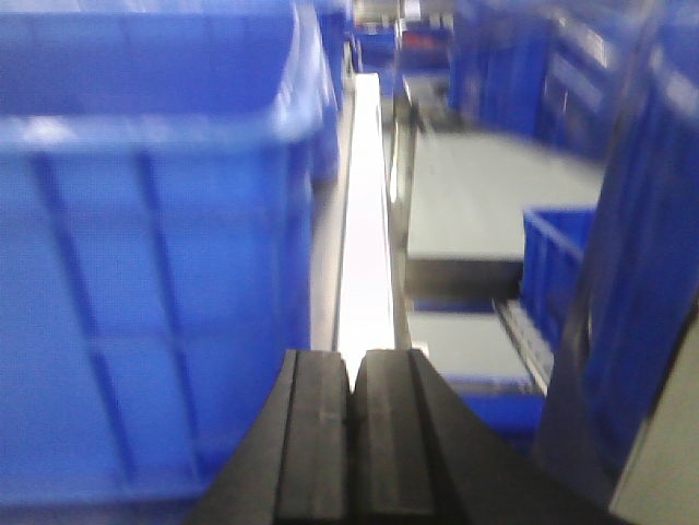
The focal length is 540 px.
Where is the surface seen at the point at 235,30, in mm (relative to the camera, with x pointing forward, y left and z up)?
(431, 89, 170)

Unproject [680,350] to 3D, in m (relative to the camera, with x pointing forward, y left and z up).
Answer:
(0.230, -0.141, -0.045)

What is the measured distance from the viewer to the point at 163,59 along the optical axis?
44.1cm

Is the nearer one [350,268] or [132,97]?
[350,268]

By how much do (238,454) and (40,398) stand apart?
160mm

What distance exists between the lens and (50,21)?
1.384 feet

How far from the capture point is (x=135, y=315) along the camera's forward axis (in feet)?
0.619

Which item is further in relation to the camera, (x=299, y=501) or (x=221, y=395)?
(x=221, y=395)

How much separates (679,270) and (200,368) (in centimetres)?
20.1

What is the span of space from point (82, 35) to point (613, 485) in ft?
1.553

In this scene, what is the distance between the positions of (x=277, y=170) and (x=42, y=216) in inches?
2.89

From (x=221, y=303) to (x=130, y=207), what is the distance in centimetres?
4.5

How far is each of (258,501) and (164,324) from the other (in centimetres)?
13.1

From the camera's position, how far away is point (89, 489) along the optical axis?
0.736ft

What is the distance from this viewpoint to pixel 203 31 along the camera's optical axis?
43.1 cm

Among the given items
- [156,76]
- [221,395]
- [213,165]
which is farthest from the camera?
[156,76]

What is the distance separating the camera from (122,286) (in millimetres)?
182

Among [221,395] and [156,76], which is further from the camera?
[156,76]

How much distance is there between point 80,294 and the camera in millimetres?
183

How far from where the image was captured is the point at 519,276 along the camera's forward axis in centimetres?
95.1

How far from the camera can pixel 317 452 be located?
0.270 ft

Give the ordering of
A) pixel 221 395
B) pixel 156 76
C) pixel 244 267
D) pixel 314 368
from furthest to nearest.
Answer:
1. pixel 156 76
2. pixel 221 395
3. pixel 244 267
4. pixel 314 368

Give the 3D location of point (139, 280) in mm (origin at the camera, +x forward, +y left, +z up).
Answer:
(182, 69, -12)
